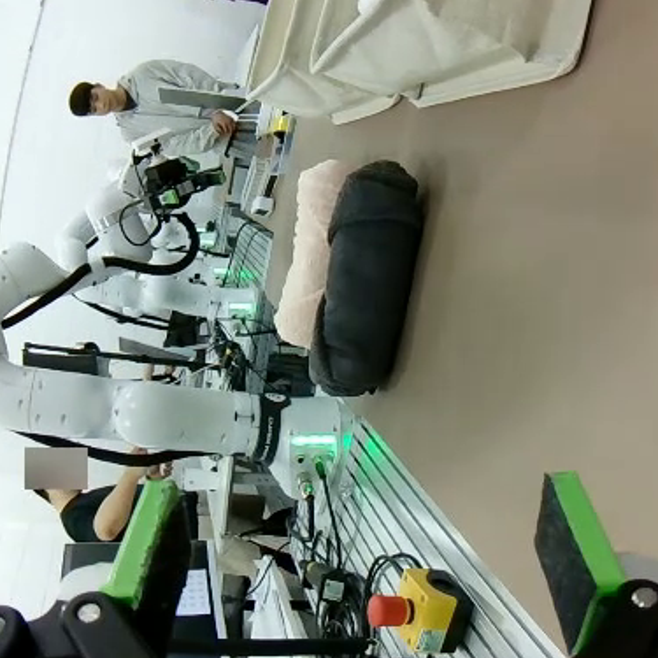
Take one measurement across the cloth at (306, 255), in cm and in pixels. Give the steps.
Real size ≈ 21.3 cm
Edges: (287, 340), (328, 160)
Apparent size = √((328 - 287)² + (340 - 160)²) = 185 px
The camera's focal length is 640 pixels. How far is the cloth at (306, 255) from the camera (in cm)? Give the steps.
Depth = focal length × real size / apparent size = 640 × 21.3 / 185 = 73.7 cm
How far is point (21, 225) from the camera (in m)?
4.29
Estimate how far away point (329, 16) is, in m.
0.58
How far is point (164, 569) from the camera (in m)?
0.12
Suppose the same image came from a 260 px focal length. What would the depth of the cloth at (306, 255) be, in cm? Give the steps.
Depth = focal length × real size / apparent size = 260 × 21.3 / 185 = 29.9 cm
